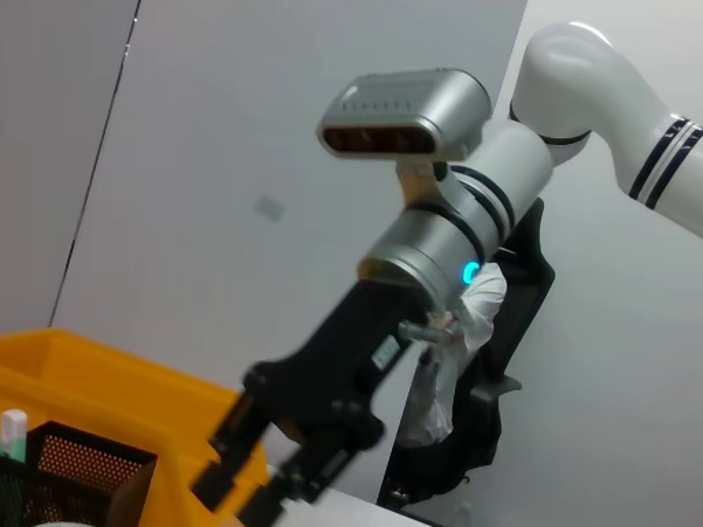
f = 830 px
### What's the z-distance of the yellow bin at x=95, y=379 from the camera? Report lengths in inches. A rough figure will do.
about 26 in

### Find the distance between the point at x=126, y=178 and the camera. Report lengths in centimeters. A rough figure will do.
about 91 cm

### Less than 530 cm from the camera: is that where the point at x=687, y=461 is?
yes

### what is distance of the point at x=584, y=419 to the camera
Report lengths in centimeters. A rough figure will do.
about 274 cm

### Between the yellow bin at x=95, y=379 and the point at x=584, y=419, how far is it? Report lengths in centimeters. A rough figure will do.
about 232 cm

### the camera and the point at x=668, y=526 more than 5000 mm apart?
no

